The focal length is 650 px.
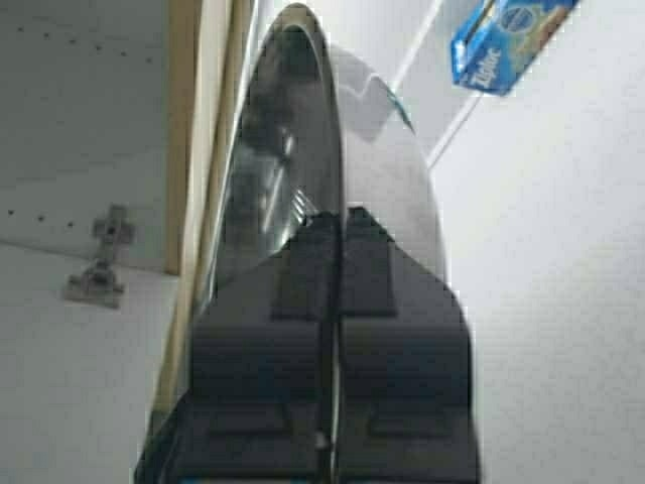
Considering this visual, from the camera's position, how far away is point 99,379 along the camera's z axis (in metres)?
0.562

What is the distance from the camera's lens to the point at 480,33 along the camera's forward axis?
0.637m

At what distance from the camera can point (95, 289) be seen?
0.580 meters

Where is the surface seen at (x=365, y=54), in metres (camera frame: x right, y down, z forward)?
(0.017, -0.201, 0.771)

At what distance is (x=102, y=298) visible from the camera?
57.9 centimetres

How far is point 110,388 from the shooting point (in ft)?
1.844

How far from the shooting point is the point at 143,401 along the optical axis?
56.6 cm

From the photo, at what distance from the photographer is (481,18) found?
64.2 centimetres

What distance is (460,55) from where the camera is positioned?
0.688 metres

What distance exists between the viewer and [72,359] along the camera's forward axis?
56.3 cm
